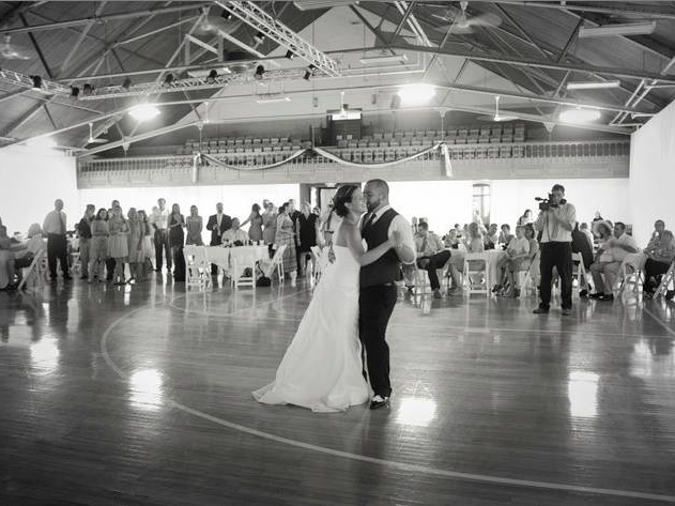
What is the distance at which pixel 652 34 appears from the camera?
980 cm

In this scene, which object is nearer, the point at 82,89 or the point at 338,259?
the point at 338,259

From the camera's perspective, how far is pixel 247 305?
846cm

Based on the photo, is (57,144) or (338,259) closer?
(338,259)

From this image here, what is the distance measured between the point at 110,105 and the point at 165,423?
17094 millimetres

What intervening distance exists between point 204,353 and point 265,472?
273 cm

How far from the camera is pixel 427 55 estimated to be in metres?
17.2

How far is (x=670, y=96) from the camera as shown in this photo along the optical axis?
41.3ft

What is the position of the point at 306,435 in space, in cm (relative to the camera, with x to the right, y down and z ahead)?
(-17, 102, 327)

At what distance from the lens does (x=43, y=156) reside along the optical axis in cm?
1939

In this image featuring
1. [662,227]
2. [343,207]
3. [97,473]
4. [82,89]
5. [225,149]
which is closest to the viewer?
[97,473]

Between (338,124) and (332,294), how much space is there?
52.4ft

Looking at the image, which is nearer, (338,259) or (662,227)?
(338,259)

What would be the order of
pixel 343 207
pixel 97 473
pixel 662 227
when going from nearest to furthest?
pixel 97 473 < pixel 343 207 < pixel 662 227

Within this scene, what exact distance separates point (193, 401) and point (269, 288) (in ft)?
22.1

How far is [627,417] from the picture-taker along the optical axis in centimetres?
360

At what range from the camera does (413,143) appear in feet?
59.7

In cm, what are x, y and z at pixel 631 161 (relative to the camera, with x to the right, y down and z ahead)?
(811, -254, 1623)

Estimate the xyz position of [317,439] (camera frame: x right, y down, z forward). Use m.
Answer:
(-0.11, 1.03, 3.22)

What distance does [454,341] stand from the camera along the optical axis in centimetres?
587

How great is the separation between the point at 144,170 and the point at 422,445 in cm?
1901

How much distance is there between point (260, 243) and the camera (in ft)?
37.6

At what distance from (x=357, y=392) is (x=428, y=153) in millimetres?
14726
